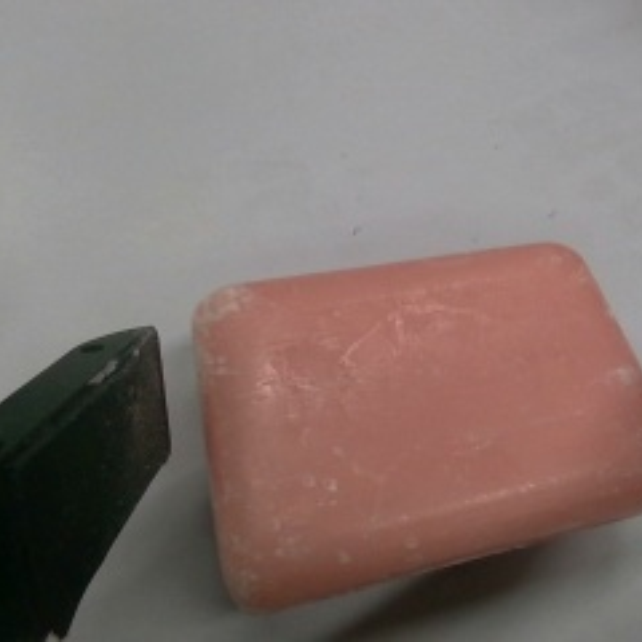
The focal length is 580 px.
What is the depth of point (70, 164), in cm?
14.4
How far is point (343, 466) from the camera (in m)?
0.084
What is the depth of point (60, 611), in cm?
6.3
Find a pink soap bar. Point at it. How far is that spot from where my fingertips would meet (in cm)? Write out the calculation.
Where the fingertips would meet: at (422, 354), depth ~ 11.2 cm
Pink soap bar: at (437, 429), depth ~ 8.9 cm
Ahead = object depth - fingertip depth = 8.9 - 11.2 = -2.3 cm
Right of the fingertips ~ 0.0 cm
Down from the fingertips ~ 1.0 cm
Straight-line distance = sqrt(ahead**2 + right**2 + down**2) = sqrt((-2.3)**2 + 0.0**2 + 1.0**2) = 2.5 cm
